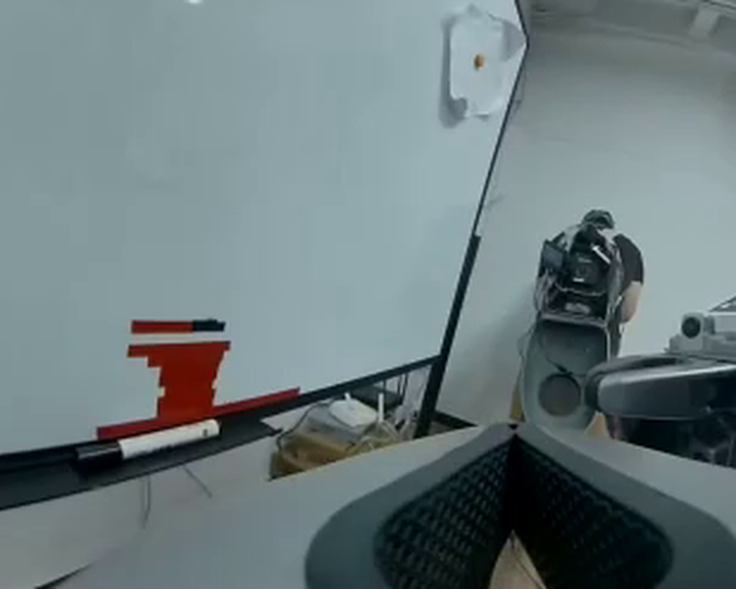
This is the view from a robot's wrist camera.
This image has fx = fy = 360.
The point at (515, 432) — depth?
around 10.3 centimetres
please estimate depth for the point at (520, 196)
around 214.3 centimetres
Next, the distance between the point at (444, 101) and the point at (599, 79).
around 223.7 centimetres
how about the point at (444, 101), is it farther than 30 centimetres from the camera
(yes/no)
yes
